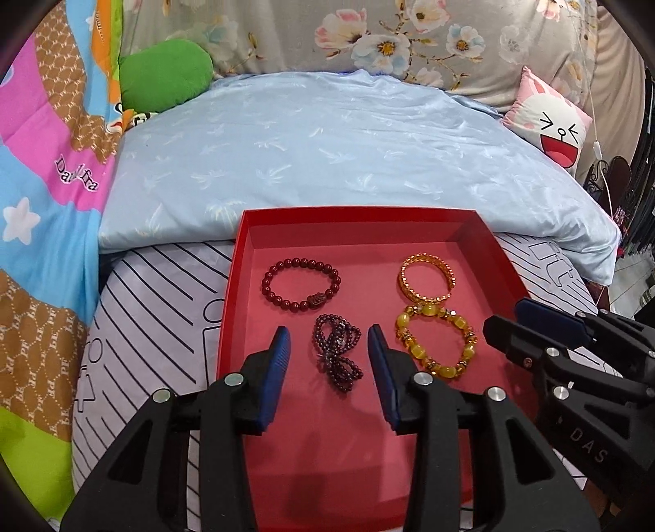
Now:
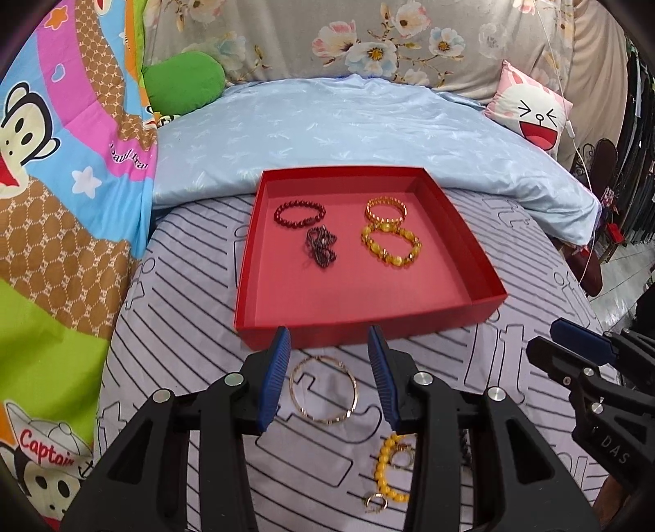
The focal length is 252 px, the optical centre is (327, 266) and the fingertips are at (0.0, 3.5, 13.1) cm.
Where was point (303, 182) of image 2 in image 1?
[305, 228]
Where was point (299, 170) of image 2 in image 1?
[299, 211]
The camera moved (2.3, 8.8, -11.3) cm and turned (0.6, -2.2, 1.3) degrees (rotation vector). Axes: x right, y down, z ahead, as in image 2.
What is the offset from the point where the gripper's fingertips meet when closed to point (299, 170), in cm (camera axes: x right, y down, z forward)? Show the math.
In image 1: (299, 211)
Lens distortion: too large to triangulate
Estimated depth ≈ 33.3 cm
Right of the camera ≈ -4.0 cm
Down from the camera ≈ -13.4 cm
Offset = (right, down, depth) − fingertips = (-4.0, -13.4, 33.3) − (0.0, 3.5, 13.1) = (-4.0, -16.9, 20.2) cm
Would closing now pinch that exact spot? no
